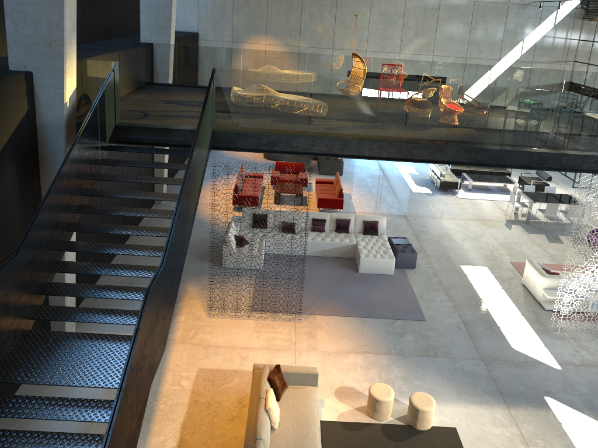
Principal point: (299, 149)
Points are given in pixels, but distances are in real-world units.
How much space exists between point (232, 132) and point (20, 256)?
4085mm

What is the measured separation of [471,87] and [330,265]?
12.1 meters

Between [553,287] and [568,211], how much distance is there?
5117mm

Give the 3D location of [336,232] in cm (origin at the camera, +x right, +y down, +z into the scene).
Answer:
(98, 220, 1355)

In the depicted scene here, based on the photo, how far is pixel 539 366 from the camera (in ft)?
31.0

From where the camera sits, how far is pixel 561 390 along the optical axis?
885 cm

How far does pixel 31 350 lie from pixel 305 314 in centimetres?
564

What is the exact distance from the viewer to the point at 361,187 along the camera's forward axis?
1851 cm

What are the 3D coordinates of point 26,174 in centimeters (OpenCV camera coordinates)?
(-419, 38, 788)

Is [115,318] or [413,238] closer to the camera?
[115,318]

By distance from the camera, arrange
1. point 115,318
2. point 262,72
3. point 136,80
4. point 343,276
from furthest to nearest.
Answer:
point 262,72 > point 136,80 > point 343,276 > point 115,318

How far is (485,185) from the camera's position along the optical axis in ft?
64.6

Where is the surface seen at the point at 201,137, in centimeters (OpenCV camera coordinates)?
(-154, -19, 814)

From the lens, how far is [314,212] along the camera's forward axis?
537 inches

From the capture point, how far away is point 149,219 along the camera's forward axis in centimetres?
1464

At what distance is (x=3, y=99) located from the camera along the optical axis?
23.4 ft

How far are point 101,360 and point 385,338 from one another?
5.74 m

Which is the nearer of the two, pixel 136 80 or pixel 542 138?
pixel 542 138

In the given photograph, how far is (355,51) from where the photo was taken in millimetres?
21402

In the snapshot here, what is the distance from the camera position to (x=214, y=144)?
937cm

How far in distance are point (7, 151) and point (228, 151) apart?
573 inches

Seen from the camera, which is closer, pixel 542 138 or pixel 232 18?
pixel 542 138

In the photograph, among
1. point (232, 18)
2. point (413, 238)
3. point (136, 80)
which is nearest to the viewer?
point (136, 80)
